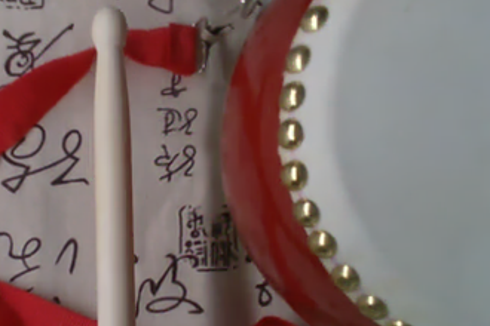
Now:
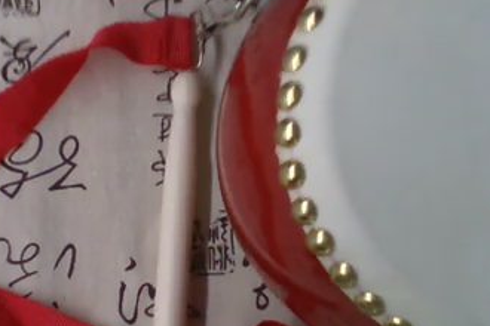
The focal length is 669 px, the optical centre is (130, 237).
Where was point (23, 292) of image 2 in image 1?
[24, 287]
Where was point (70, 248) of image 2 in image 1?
[72, 242]
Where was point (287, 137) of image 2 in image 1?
[289, 137]
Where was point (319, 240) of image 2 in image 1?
[322, 242]
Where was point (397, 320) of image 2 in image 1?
[399, 324]
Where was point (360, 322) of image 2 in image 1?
[362, 324]
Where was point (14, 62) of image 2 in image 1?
[17, 56]
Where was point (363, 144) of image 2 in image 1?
[366, 144]
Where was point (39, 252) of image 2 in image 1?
[41, 247]
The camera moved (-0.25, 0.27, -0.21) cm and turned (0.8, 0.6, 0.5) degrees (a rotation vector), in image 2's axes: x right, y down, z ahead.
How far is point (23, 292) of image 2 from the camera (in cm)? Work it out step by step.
Same point in image 1: (24, 287)
Lens distortion: small
Without the rotation = (24, 287) rotated by (-0.8, -0.6, -0.5) degrees = (17, 297)
Shift in x = 17 - 23 = -6 px, too small to triangulate
Depth by eye ≈ 31.7 cm
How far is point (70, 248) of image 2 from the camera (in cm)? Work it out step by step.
Same point in image 1: (72, 242)
Lens distortion: small
Without the rotation = (72, 242) rotated by (-0.8, -0.6, -0.5) degrees = (65, 252)
Shift in x = 65 - 70 = -5 px, too small to triangulate
Depth by eye ≈ 31.9 cm
